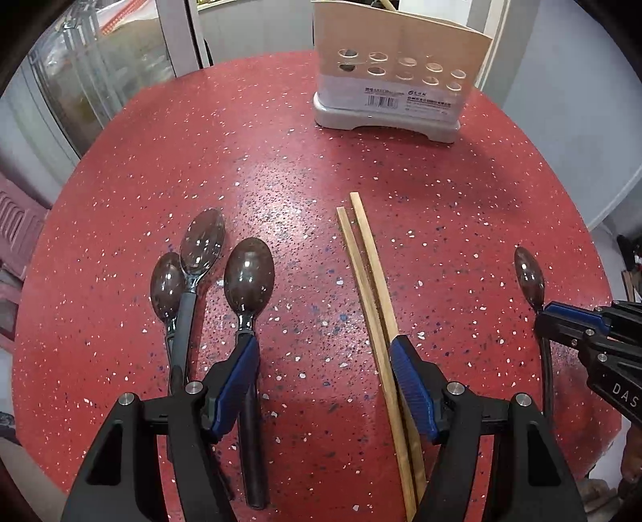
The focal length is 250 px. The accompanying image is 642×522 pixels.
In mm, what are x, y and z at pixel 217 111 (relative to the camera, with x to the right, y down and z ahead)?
(-131, -200, 234)

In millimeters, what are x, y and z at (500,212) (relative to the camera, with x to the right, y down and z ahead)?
(159, -56, 177)

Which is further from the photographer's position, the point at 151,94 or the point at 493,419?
the point at 151,94

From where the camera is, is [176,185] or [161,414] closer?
[161,414]

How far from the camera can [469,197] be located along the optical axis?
18.2cm

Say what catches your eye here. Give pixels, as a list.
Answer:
- pale wooden chopsticks (364, 279)

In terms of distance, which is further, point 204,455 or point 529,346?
point 529,346

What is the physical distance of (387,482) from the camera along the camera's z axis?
0.108 m

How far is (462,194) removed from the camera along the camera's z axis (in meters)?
0.183

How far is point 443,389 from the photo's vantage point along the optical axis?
0.239 ft

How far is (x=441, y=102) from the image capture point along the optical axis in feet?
0.579

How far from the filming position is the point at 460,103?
0.171 metres

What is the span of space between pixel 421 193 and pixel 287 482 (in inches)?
8.93

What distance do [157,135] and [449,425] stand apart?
37.2 centimetres

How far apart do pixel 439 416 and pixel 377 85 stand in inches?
9.47

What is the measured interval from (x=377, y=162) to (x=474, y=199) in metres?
0.092

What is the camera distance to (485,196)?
18.3 centimetres

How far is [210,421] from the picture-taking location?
0.205 ft
